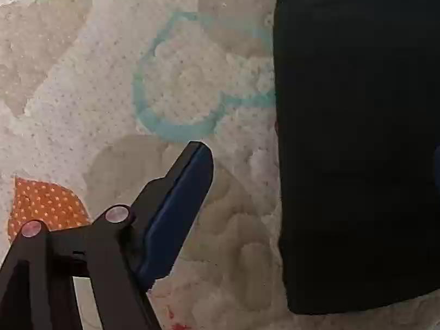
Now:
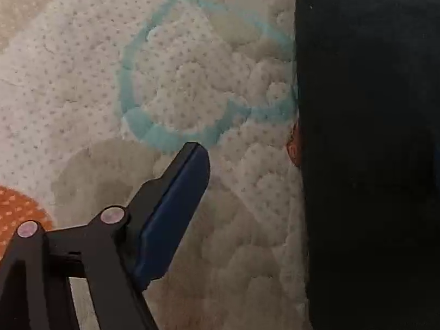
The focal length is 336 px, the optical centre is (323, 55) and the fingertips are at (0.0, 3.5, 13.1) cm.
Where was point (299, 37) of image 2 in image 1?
[276, 33]
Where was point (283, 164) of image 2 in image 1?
[271, 141]
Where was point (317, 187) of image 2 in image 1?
[292, 171]
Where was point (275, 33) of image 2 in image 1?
[263, 32]
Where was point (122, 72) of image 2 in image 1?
[135, 82]
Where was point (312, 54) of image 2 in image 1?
[286, 46]
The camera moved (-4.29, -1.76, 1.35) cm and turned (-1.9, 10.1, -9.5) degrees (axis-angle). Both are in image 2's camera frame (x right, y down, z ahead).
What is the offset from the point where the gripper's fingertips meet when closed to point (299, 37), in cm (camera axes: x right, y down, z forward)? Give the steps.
Same point in image 1: (276, 33)
Lens distortion: small
Without the rotation = (276, 33) rotated by (1.9, -10.1, 9.5) degrees = (219, 8)
Shift in x = 219 - 299 = -80 px
Pixels from centre = 219 - 323 = -104 px
Depth = (focal length * move right - pixels from centre * move ahead) / shift = (336 * (-4.29) - (-104) * 1.35) / (-80) = (-1441.44 - (-140.4)) / (-80) = -1301.04 / (-80) = 16.3 cm
Right of the camera = (x - centre x) * depth / focal length = (299 - 323) * 16.3 / 336 = -1.2 cm
Down from the camera = (y - centre y) * depth / focal length = (37 - 55) * 16.3 / 336 = -0.9 cm
From the fingertips = (right, down, depth) - fingertips = (-1.2, -0.9, 16.3) - (0.0, 3.5, 13.1) = (-1.2, -4.4, 3.2) cm
Is that point where the fingertips would close? no
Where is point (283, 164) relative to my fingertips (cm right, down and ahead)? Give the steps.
Same point in image 1: (271, 141)
Lens distortion: small
Without the rotation = (271, 141) rotated by (1.9, -10.1, 9.5) degrees = (195, 118)
Shift in x = 195 - 283 = -88 px
Pixels from centre = 195 - 323 = -128 px
Depth = (focal length * move right - pixels from centre * move ahead) / shift = (336 * (-4.29) - (-128) * 1.35) / (-88) = (-1441.44 - (-172.8)) / (-88) = -1268.64 / (-88) = 14.4 cm
Right of the camera ~ -1.8 cm
Down from the camera ~ 4.9 cm
From the fingertips = (right, down, depth) - fingertips = (-1.8, 4.9, 14.4) - (0.0, 3.5, 13.1) = (-1.8, 1.4, 1.3) cm
Is that point where the fingertips would close? maybe
